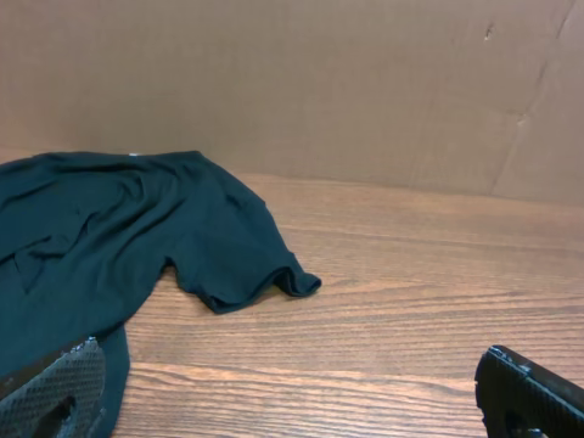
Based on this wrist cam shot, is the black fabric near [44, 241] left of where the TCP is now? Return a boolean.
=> True
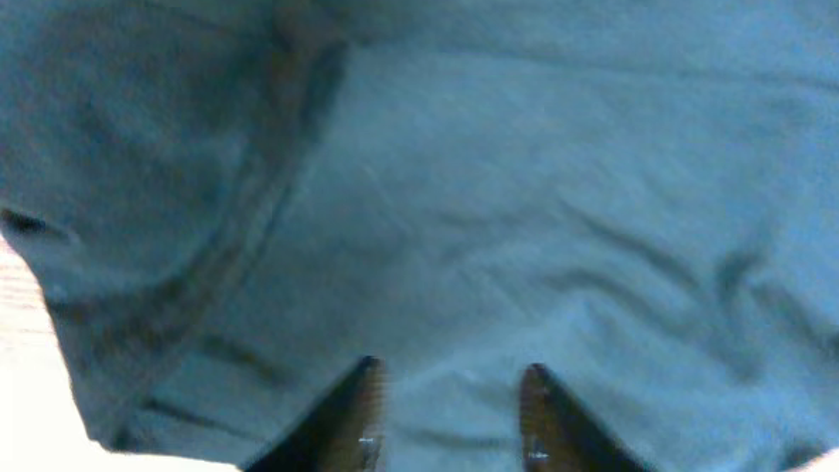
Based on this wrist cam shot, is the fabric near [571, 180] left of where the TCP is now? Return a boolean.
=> False
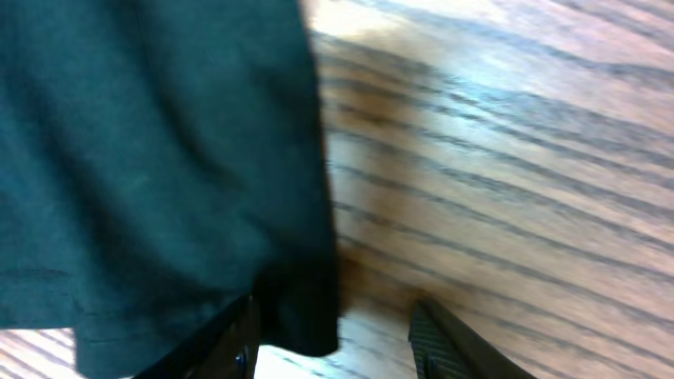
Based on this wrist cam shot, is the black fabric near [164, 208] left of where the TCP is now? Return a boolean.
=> True
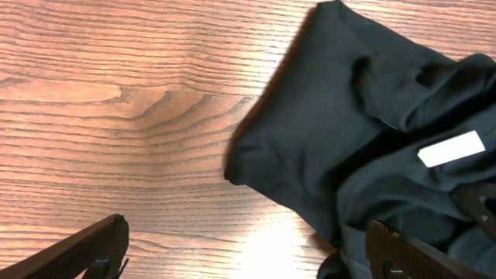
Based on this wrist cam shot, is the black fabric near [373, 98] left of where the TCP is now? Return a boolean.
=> False
